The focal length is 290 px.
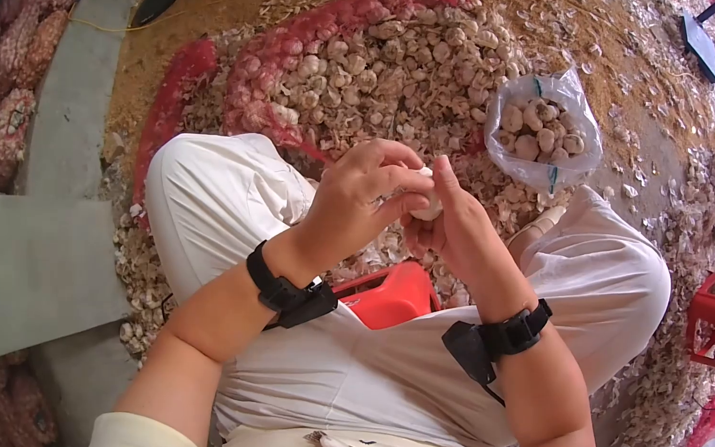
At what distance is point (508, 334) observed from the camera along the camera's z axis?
22.9 cm

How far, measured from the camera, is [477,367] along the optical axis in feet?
0.81

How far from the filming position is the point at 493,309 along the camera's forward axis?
245 mm

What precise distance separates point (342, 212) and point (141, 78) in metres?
1.34

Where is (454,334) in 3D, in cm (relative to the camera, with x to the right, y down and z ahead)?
(9.2, 10.6, 25.7)

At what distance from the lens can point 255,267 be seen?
281mm

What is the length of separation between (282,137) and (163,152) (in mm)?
378

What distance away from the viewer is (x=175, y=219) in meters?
0.33

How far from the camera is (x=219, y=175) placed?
380mm

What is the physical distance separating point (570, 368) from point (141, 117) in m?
1.45

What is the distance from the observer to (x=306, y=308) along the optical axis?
307mm

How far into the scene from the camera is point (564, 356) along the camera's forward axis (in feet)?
0.68

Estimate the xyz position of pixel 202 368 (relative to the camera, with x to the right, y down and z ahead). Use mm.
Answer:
(-172, 153, 258)

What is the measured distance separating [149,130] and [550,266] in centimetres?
124.5

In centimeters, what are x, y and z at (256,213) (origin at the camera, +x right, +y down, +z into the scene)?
(-15.0, -1.5, 41.8)

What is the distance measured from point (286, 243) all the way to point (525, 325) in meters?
0.24

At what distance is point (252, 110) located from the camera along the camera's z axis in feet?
2.04

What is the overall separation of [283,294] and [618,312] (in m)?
0.37
